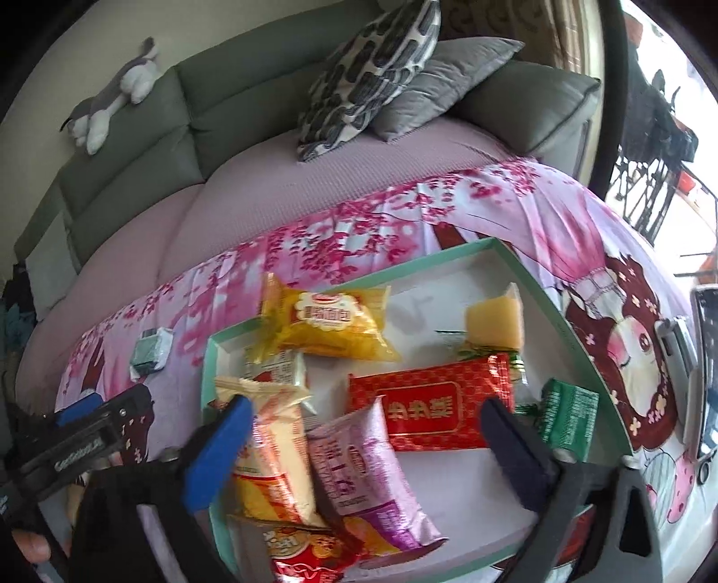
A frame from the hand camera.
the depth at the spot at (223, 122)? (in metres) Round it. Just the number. 0.65
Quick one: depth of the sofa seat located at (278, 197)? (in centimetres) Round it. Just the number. 41
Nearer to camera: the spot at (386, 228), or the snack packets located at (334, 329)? snack packets located at (334, 329)
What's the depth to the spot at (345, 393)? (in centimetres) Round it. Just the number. 21
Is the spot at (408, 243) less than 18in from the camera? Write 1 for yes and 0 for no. 1
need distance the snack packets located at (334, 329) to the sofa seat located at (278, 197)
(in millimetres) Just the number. 327
